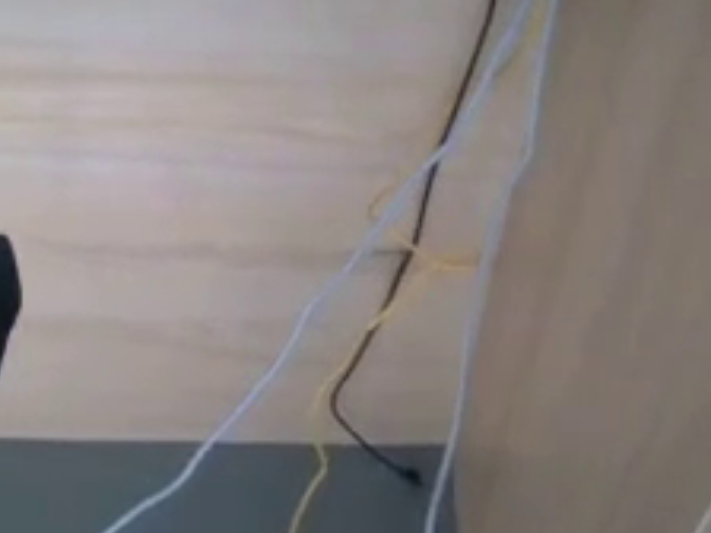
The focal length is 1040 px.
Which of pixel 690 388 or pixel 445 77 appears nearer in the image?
pixel 690 388

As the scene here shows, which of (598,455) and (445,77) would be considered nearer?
(598,455)

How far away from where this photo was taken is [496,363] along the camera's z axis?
3.328ft

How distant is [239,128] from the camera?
93.6cm

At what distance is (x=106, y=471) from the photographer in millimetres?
1198

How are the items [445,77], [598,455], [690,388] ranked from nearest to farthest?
[690,388]
[598,455]
[445,77]

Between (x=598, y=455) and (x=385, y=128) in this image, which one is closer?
(x=598, y=455)

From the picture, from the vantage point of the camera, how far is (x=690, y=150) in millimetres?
594

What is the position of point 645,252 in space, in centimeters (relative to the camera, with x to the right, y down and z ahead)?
(17.8, -0.7, 65.1)

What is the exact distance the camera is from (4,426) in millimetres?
1225

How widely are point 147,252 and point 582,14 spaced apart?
1.559 ft

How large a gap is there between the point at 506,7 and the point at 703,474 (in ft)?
1.41

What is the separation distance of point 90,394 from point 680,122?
77.6 centimetres

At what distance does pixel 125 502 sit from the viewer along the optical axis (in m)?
1.17

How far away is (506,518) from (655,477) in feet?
1.19

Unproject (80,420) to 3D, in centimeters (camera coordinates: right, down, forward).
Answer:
(-31.3, 18.0, 120.6)

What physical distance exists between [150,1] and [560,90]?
0.33 metres

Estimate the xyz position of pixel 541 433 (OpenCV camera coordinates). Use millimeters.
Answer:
(152, 138, 857)

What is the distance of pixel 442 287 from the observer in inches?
41.86

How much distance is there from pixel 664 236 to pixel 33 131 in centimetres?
56.6

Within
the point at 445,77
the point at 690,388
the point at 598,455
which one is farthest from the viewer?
the point at 445,77

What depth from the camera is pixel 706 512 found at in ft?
1.81

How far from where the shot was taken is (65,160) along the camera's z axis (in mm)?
953
